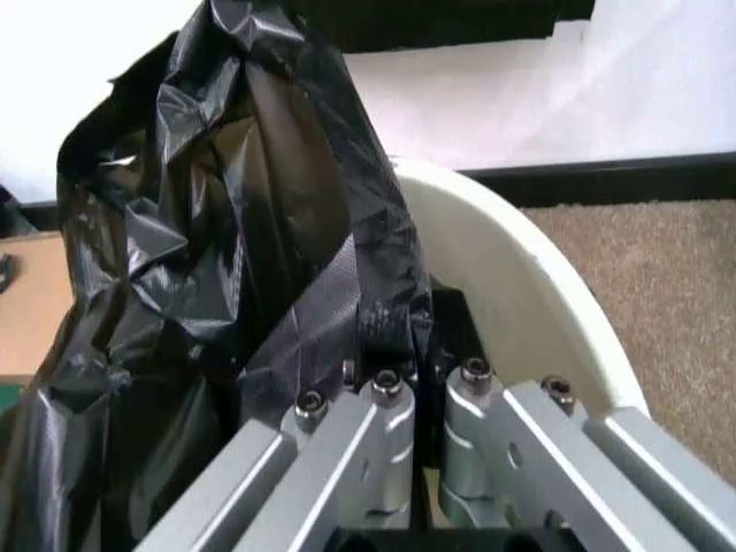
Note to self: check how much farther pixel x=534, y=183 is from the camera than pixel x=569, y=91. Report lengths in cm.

8.0

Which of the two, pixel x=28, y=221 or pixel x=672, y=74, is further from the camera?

pixel x=28, y=221

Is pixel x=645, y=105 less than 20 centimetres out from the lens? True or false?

false

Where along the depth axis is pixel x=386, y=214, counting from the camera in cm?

12.4

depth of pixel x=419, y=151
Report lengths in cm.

46.7

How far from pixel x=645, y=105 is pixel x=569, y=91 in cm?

7.9

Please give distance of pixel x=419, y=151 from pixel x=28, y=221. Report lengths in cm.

74.7

